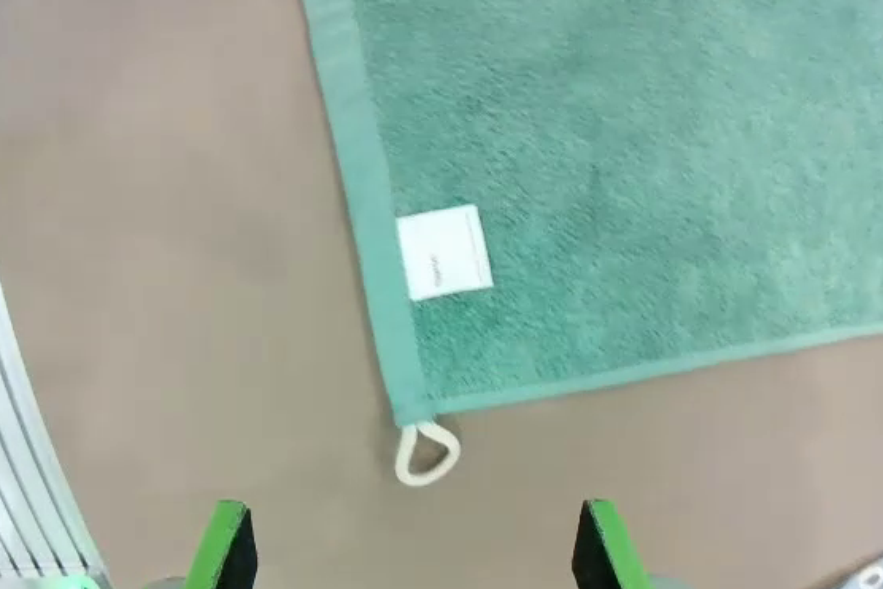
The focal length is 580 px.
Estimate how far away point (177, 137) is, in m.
0.205
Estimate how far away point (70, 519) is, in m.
0.424
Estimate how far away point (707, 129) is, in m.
0.202
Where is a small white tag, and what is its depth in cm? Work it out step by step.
Pixel: (443, 250)
Endpoints: (404, 259), (485, 244)
Size in pixels = √((485 − 404)² + (259 − 244)²) = 82 px
True size ≈ 3.2 cm
Distance from the camera = focal length × true size / size in pixels = 580 × 3.2 / 82 = 22.6 cm
